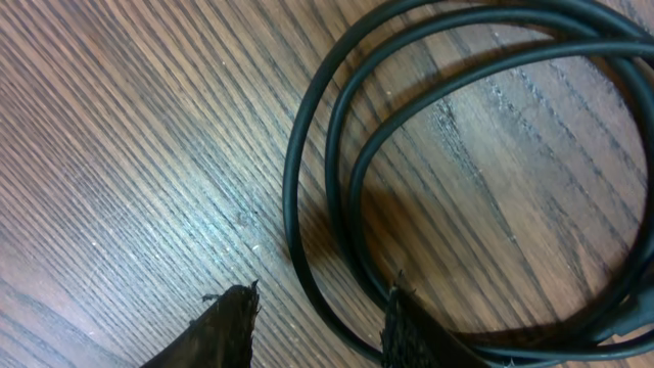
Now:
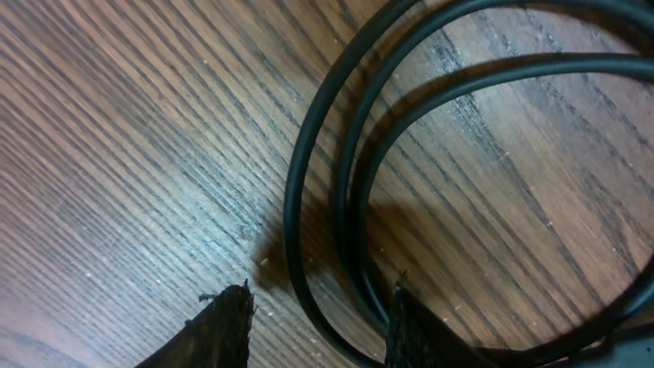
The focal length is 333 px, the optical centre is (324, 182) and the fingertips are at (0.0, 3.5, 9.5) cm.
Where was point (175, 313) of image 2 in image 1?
[169, 287]
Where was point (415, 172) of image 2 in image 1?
[398, 179]
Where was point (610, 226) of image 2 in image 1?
[566, 245]
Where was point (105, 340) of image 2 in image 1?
[101, 307]
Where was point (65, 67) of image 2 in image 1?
[100, 55]
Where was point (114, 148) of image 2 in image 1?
[134, 131]
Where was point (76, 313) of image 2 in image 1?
[78, 278]
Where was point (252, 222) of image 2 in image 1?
[249, 210]
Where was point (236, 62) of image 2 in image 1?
[250, 67]
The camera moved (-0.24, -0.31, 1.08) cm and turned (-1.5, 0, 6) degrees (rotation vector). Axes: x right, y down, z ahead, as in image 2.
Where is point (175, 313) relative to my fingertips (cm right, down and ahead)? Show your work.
Match in image 1: (169, 287)
Lens distortion: small
Without the rotation = (169, 287) rotated by (1.5, 0, -6) degrees = (182, 293)
Shift in y = 293 − 313 = -20 px
Pixels from centre = 293 − 182 = 111 px
Depth = (focal length × move down − pixels from centre × move ahead) ÷ shift = (333 × (-0.31) − 111 × 1.08) ÷ (-20) = (-103.23 − 119.88) ÷ (-20) = -223.11 ÷ (-20) = 11.2 cm
Right of the camera = (x − centre x) × depth ÷ focal length = (175 − 324) × 11.2 ÷ 333 = -5.0 cm
Down from the camera = (y − centre y) × depth ÷ focal length = (313 − 182) × 11.2 ÷ 333 = 4.4 cm
Offset = (right, down, depth) − fingertips = (-5.0, 4.4, 11.2) − (0.0, 3.5, 9.5) = (-5.0, 0.9, 1.7) cm
If I closed now, would that point be between the fingertips? no
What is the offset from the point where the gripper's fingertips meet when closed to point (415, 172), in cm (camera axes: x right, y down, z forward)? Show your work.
Match in image 1: (398, 179)
Lens distortion: small
Without the rotation = (398, 179) rotated by (1.5, 0, -6) degrees = (397, 163)
Shift in x = 397 − 415 = -18 px
Pixels from centre = 397 − 324 = 73 px
Depth = (focal length × move right − pixels from centre × move ahead) ÷ shift = (333 × (-0.24) − 73 × 1.08) ÷ (-18) = (-79.92 − 78.84) ÷ (-18) = -158.76 ÷ (-18) = 8.8 cm
Right of the camera = (x − centre x) × depth ÷ focal length = (415 − 324) × 8.8 ÷ 333 = 2.4 cm
Down from the camera = (y − centre y) × depth ÷ focal length = (172 − 182) × 8.8 ÷ 333 = -0.3 cm
Offset = (right, down, depth) − fingertips = (2.4, -0.3, 8.8) − (0.0, 3.5, 9.5) = (2.4, -3.8, -0.7) cm
If I closed now, would that point be between the fingertips? no
